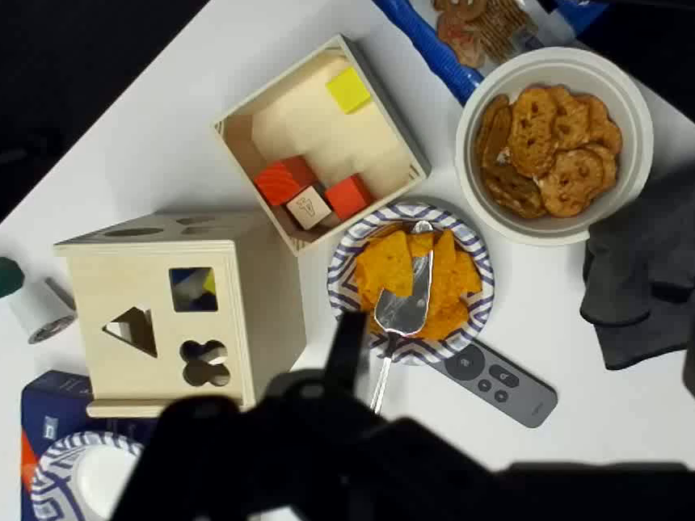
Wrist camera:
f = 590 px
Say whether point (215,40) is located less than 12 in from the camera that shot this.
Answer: no
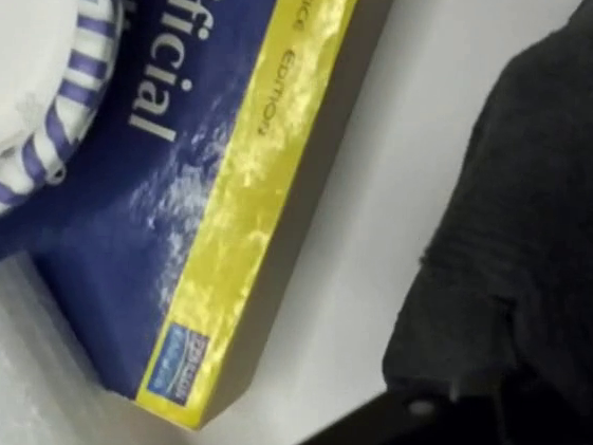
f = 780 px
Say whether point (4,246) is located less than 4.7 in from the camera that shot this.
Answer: no
